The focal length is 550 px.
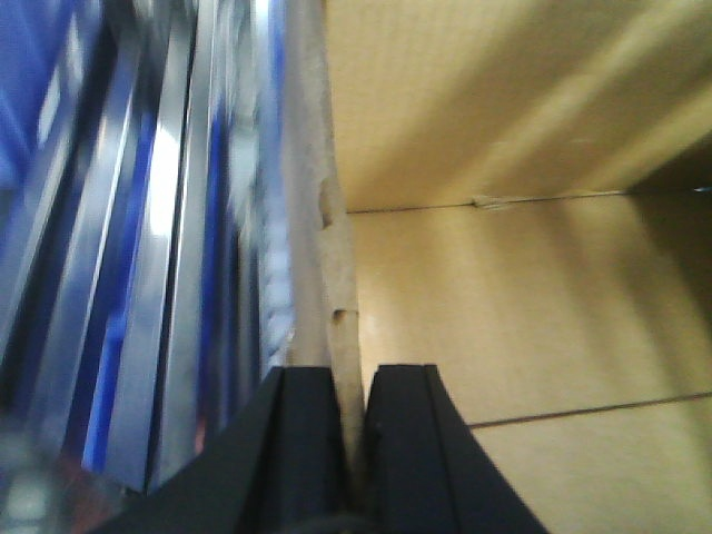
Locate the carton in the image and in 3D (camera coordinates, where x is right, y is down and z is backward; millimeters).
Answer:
(501, 323), at (93, 48, -323)

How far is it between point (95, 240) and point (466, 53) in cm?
32.9

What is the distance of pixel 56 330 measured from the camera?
38.5 centimetres

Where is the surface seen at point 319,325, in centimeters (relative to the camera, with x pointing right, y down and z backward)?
(-0.4, 1.6, -10.3)

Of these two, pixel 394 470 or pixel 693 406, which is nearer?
pixel 394 470

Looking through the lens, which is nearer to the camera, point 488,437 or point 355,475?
point 355,475

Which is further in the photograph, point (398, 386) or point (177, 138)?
point (177, 138)

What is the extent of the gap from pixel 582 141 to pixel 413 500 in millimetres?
292

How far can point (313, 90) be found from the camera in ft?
0.37

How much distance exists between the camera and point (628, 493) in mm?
285

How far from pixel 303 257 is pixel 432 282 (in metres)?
0.22

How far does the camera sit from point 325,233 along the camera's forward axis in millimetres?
101

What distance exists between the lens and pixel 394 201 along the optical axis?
0.34 meters

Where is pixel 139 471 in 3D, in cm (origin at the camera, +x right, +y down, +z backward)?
(-11.9, 13.4, -32.4)

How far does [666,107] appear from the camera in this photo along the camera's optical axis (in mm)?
297

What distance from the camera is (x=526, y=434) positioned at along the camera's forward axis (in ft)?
0.97

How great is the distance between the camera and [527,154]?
12.43 inches

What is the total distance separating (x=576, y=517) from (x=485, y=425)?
0.06m
